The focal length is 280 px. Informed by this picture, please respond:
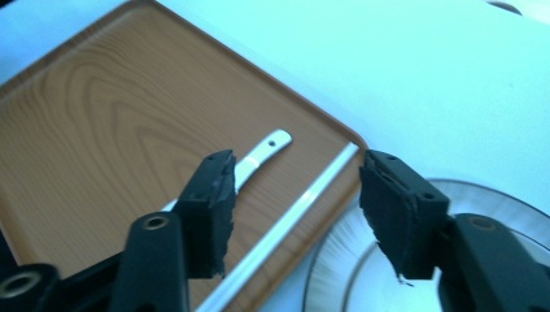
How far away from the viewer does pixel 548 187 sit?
0.698 ft

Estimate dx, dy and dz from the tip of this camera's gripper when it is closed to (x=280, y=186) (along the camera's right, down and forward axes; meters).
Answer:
(-0.003, 0.019, 0.123)

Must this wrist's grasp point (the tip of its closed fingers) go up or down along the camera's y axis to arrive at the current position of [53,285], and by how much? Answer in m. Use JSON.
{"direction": "down", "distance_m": 0.018}

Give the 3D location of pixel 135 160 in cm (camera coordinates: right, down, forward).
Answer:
(-13.1, 0.5, 26.5)

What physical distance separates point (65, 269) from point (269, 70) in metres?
0.256

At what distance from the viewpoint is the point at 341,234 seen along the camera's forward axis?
0.195 m

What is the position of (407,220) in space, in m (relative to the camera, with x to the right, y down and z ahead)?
(0.034, 0.016, 0.071)

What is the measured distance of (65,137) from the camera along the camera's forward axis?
0.947 feet

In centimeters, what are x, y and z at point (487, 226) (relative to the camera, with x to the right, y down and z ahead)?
(4.9, 1.7, 6.5)

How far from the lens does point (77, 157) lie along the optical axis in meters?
0.275

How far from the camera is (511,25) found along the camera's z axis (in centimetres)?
28.5

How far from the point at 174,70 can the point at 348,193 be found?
0.226 metres

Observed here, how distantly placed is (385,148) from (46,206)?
31.0 centimetres

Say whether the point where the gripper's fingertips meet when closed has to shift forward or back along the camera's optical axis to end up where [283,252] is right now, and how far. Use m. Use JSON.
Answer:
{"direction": "forward", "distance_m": 0.100}

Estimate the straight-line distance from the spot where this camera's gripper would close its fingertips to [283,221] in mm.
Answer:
117

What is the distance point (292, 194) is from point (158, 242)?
6.89 inches

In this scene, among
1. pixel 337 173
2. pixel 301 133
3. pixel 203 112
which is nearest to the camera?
pixel 337 173

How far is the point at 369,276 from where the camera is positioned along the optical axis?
200mm

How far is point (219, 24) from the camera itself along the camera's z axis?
340 mm

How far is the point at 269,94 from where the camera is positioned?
0.280 meters

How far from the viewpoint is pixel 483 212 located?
0.632ft

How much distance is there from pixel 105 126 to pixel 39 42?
0.199m

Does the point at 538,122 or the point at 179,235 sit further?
the point at 538,122

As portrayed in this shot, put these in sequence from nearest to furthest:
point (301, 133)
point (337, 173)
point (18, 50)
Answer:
1. point (337, 173)
2. point (301, 133)
3. point (18, 50)

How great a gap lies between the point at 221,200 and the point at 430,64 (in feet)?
0.916

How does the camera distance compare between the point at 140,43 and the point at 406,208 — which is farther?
the point at 140,43

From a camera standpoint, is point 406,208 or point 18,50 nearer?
point 406,208
